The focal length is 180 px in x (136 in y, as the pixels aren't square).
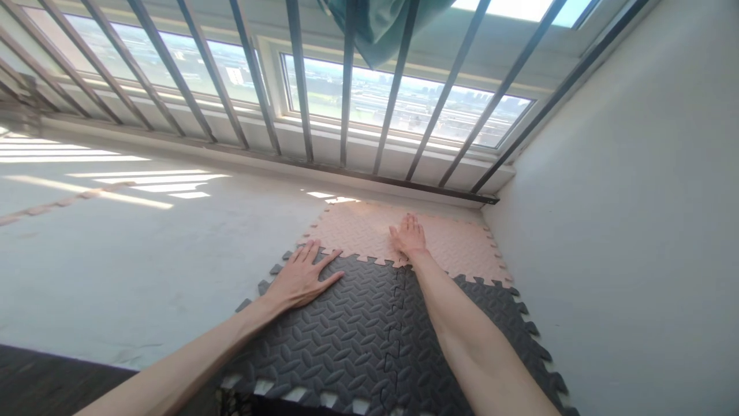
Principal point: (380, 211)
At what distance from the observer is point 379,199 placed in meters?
0.715

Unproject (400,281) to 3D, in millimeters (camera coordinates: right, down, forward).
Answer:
(48, 222, 428)

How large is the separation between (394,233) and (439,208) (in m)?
0.293

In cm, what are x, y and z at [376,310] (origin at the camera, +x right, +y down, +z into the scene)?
(-1.0, 26.9, 36.4)

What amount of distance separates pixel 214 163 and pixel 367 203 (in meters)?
0.666

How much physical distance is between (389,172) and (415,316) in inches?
21.24

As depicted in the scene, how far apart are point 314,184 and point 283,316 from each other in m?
0.582

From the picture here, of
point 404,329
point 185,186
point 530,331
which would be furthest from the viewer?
point 185,186

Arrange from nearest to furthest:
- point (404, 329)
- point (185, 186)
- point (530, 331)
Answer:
point (404, 329), point (530, 331), point (185, 186)

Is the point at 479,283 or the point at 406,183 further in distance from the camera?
the point at 406,183

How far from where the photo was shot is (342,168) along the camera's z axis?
646mm

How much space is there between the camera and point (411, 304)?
38.5cm

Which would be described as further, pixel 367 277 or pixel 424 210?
pixel 424 210

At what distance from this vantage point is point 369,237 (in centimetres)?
52.7

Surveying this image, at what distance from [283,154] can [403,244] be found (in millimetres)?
606

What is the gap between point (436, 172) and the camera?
64.3 cm

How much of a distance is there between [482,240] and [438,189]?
266 mm

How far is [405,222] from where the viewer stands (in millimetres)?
566

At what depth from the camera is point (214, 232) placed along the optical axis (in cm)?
47.4

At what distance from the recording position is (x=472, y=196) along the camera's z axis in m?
0.659

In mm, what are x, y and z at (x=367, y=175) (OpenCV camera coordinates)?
(-51, -173, 668)

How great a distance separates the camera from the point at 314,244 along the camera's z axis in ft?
1.566

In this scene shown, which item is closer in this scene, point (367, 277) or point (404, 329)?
point (404, 329)
